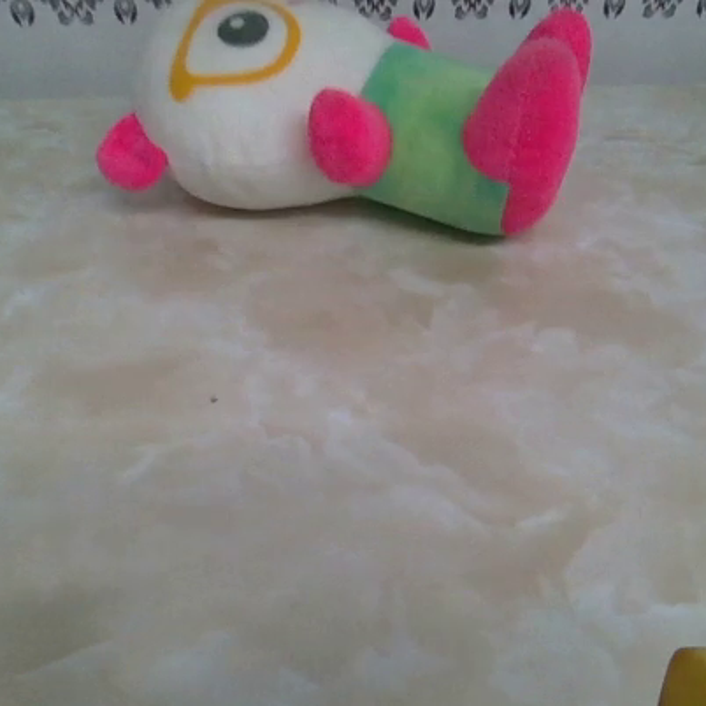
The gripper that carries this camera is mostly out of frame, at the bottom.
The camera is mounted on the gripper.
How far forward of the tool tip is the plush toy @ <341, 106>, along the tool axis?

Around 0.202 metres forward.

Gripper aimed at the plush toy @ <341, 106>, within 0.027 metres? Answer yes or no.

No.

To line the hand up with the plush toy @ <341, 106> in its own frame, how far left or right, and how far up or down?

The gripper should go 0.008 metres right and 0.067 metres up.

